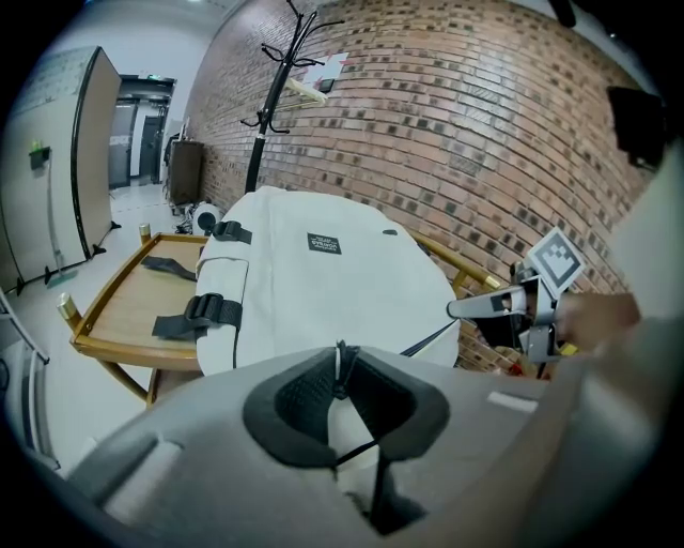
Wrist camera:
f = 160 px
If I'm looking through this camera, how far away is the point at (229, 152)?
1254 millimetres
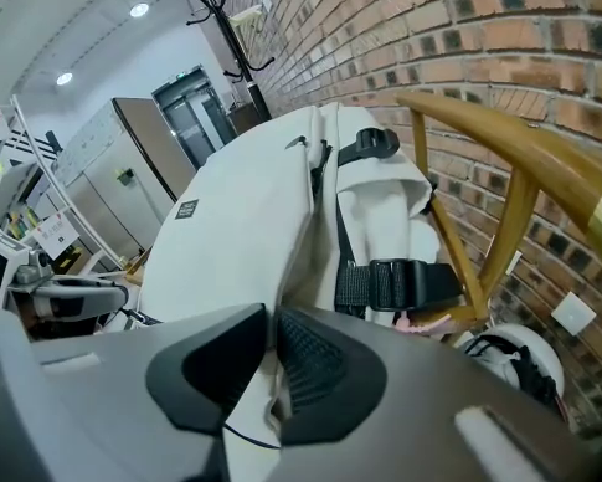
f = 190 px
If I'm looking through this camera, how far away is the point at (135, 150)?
1395 millimetres
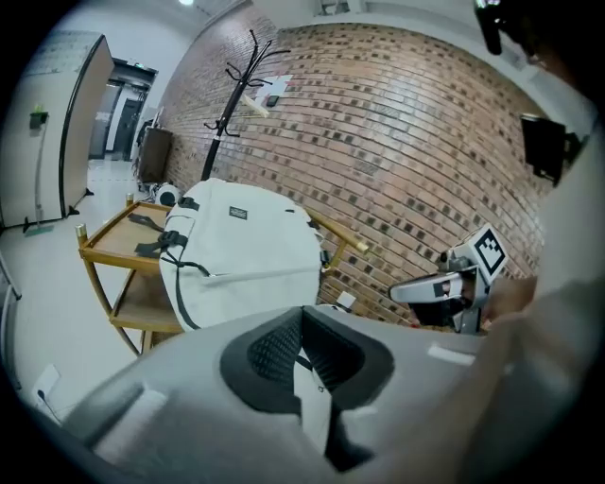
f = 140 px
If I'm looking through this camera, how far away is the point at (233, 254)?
244 millimetres
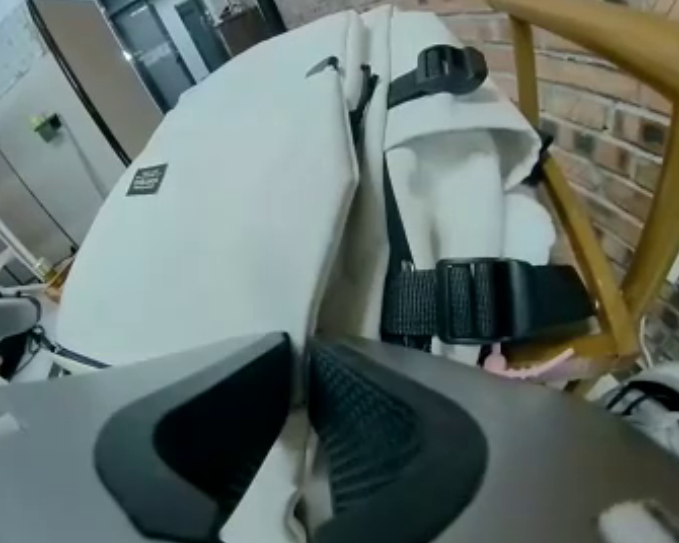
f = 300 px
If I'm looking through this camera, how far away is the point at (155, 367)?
77 millimetres
